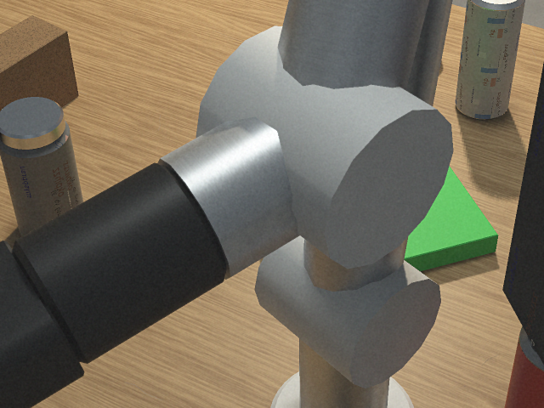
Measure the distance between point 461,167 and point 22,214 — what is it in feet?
1.34

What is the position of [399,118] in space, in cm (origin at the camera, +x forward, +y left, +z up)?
(44.1, -5.3, 3.5)

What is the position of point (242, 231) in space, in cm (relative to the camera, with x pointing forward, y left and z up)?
(45.0, 1.2, -1.2)

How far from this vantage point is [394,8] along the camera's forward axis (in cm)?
45.4

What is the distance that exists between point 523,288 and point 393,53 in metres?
0.23

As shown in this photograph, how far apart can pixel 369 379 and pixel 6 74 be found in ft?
1.72

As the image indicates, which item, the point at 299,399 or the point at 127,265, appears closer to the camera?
the point at 127,265

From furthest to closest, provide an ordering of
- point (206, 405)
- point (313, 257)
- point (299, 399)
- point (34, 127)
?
point (34, 127)
point (206, 405)
point (299, 399)
point (313, 257)

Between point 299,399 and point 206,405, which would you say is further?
point 206,405

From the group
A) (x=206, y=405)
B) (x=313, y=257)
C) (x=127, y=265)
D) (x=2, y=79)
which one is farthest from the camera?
(x=2, y=79)

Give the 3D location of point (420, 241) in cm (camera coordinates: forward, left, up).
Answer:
(90.9, -12.6, -3.2)

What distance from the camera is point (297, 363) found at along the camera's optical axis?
2.764 ft

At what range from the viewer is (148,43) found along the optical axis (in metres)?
1.18

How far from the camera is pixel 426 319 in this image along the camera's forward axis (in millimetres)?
671

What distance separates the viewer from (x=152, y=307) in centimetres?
44.5

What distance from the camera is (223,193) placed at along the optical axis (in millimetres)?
446

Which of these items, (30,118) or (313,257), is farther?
(30,118)

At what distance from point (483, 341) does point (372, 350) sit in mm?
239

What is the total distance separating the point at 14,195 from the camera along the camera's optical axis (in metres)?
0.91

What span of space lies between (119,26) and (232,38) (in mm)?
131

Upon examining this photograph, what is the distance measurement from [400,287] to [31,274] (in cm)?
26.4

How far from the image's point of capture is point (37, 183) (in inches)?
34.96

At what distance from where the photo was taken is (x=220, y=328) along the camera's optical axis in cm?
87.1
